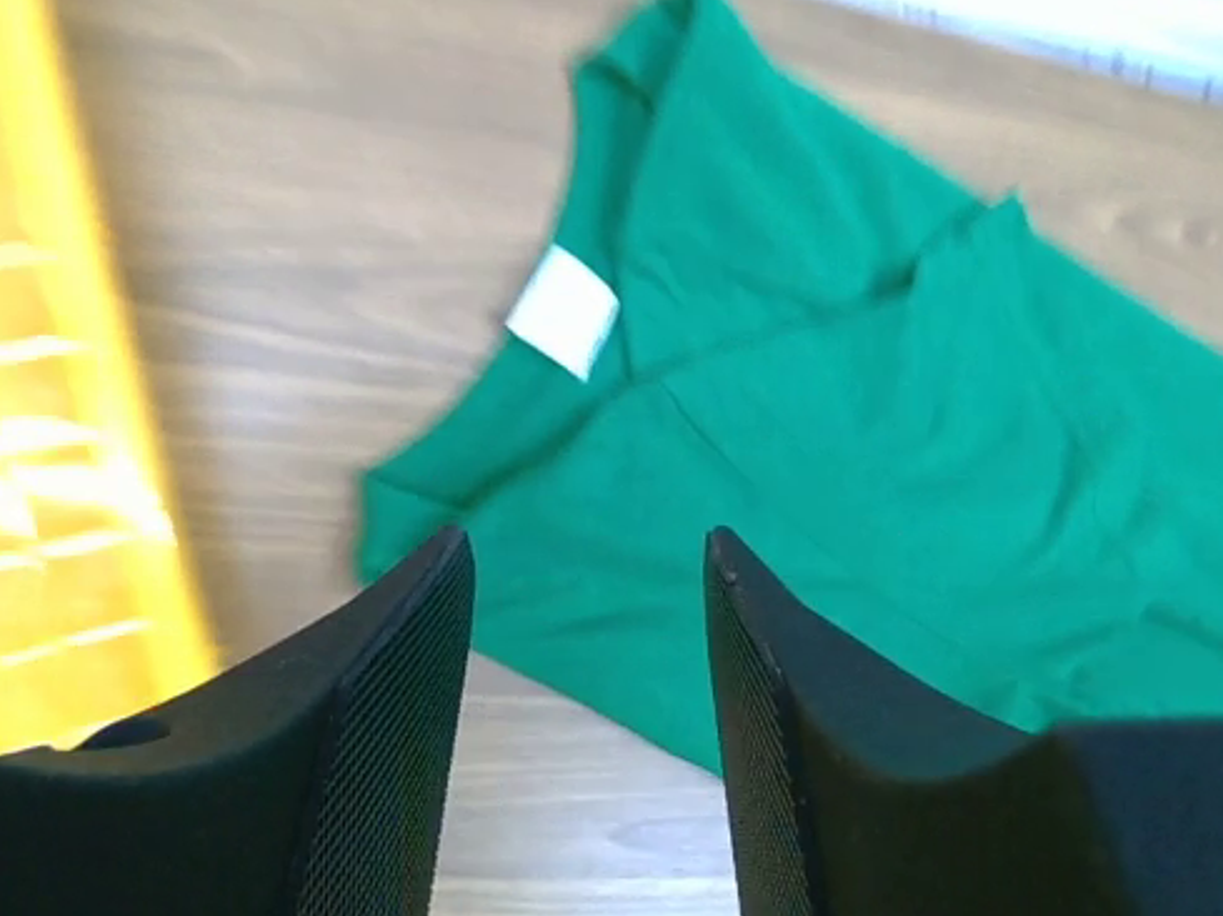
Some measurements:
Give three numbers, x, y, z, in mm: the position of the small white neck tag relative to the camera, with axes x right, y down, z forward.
(-20, -38, 322)

